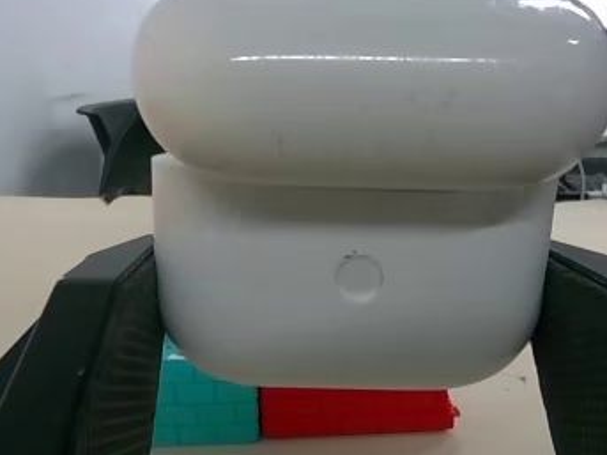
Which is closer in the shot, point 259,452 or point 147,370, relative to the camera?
point 147,370

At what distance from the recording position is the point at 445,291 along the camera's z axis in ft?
0.280

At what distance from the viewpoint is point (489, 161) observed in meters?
0.076

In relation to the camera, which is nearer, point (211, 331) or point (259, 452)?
point (211, 331)

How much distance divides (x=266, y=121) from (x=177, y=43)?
0.042ft

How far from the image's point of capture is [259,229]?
8.5cm

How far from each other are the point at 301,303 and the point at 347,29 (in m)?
0.033

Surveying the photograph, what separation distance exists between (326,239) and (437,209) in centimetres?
1.4

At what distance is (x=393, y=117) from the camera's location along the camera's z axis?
0.073 metres

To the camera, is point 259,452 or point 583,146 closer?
point 583,146

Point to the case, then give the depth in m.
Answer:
(368, 215), 0.084 m

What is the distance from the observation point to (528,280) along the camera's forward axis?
8.7 centimetres

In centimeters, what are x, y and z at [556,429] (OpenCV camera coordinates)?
(3.2, 2.6, 9.0)

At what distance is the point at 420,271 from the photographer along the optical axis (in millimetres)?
85

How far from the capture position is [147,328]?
8.8 cm

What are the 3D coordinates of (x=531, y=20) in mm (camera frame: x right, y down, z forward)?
(24, -22, 74)

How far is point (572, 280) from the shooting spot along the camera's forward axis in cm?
8.5
